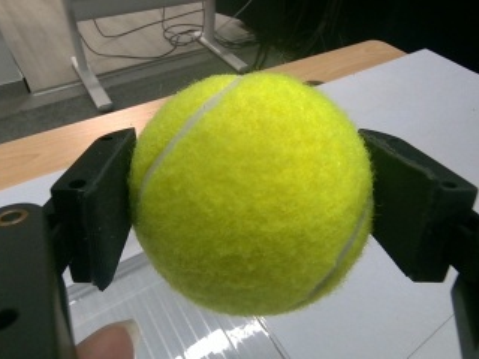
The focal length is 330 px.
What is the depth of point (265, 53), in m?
2.043
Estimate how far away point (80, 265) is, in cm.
8.2
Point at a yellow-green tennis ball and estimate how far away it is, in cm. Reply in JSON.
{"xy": [252, 175], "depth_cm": 7.7}
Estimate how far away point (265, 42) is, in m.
2.071
